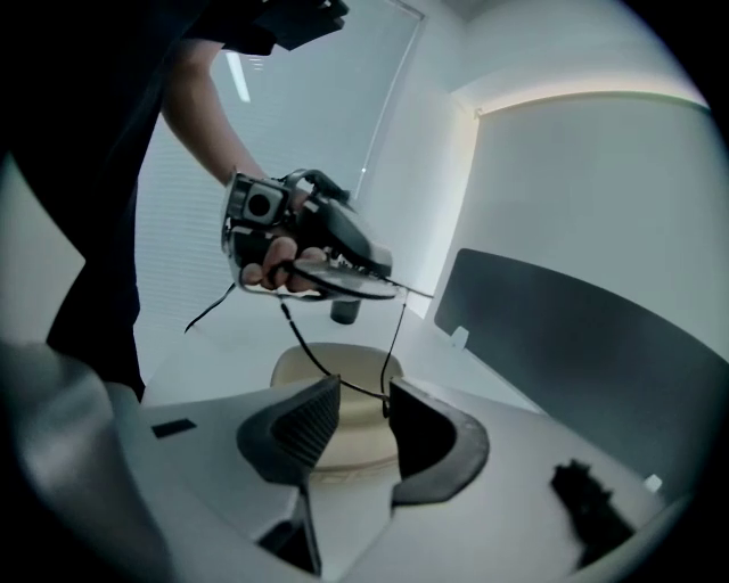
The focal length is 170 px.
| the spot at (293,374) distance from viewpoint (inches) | 6.5 |
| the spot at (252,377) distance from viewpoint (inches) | 7.4 |
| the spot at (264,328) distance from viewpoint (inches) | 11.6 |
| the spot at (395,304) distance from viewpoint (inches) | 24.3 |
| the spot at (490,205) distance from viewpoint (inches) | 19.7 |
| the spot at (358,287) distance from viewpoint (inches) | 3.6 |
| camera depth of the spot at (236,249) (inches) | 4.3 |
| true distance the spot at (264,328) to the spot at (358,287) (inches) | 11.3 |
